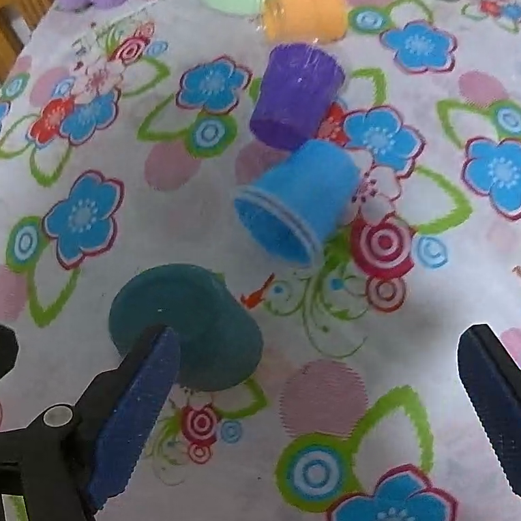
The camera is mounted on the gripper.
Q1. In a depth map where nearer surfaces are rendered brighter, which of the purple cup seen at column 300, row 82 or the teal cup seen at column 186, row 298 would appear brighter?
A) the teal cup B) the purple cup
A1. A) the teal cup

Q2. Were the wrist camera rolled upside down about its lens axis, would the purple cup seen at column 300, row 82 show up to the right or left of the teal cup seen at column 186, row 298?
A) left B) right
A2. A) left

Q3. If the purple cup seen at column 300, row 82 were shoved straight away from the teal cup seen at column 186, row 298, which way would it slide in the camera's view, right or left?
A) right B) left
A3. A) right

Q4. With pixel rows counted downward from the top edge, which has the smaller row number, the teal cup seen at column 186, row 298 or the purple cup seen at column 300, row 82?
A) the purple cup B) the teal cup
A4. A) the purple cup

